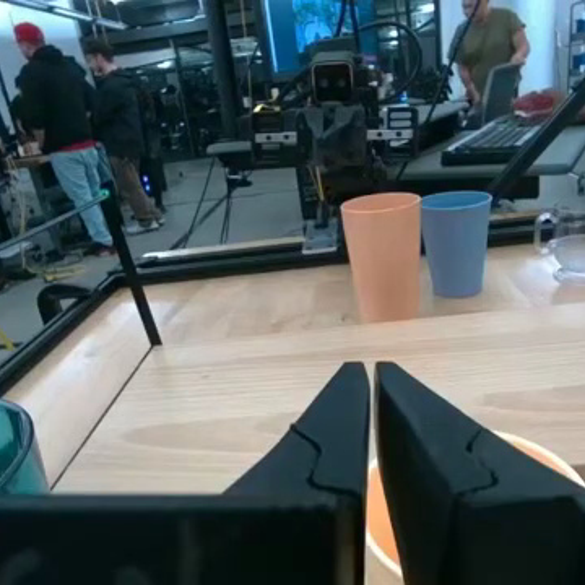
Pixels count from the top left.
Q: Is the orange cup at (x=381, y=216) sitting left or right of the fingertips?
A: In the photo, the orange cup at (x=381, y=216) is found to the right of the gripper.
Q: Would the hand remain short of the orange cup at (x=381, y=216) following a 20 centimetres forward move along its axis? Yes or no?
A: Yes.
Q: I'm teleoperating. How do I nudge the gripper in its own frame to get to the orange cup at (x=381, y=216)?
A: Using the gripper's own axes, the move from the fingertips to the orange cup at (x=381, y=216) is 4.2 centimetres right, 4.0 centimetres down and 38.5 centimetres forward.
